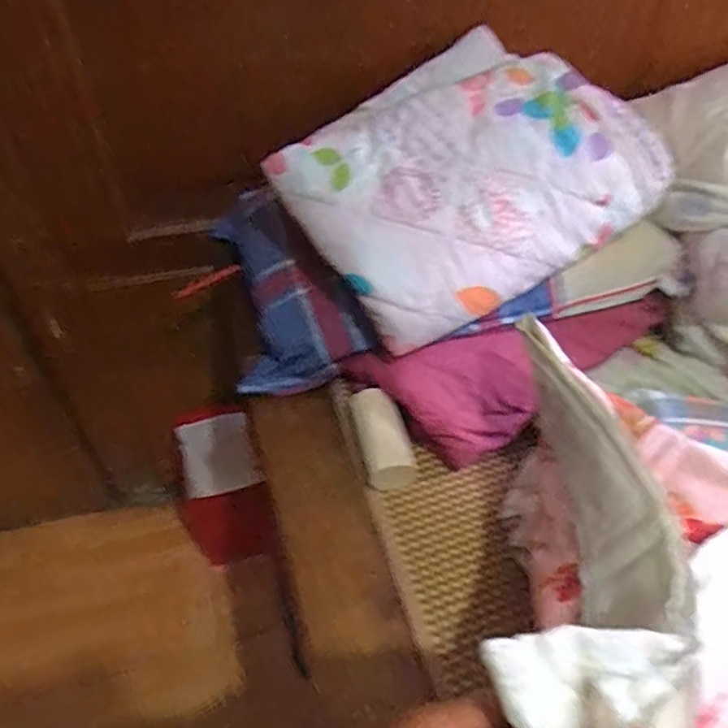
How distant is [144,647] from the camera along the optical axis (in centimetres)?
128.2

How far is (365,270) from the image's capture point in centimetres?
75.7

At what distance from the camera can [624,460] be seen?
510 millimetres

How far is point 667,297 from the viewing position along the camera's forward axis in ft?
2.95

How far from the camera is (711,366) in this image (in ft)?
3.03

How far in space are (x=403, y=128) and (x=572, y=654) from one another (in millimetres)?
657

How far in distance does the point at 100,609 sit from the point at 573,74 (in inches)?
50.93

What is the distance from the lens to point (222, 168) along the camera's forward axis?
101.3 centimetres

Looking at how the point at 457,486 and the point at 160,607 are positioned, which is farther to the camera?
the point at 160,607

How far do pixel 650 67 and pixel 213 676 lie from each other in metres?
1.40

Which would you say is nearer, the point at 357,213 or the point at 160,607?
the point at 357,213

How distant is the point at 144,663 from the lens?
4.179 ft

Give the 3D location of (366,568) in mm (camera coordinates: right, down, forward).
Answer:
(3, 234, 723)

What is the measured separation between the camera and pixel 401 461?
800 millimetres

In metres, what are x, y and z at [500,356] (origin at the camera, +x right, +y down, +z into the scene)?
(0.184, -0.010, 0.847)

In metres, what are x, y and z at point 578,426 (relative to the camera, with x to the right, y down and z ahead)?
(0.198, 0.058, 0.581)

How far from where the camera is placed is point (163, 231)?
1.04 meters

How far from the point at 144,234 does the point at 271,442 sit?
445 mm

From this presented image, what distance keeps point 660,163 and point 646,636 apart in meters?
0.66

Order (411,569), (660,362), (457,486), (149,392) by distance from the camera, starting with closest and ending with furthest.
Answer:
(411,569) → (457,486) → (660,362) → (149,392)

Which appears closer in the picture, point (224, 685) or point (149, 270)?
point (149, 270)

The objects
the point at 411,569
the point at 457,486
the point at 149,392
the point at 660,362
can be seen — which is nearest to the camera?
the point at 411,569

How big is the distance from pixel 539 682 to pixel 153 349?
996mm
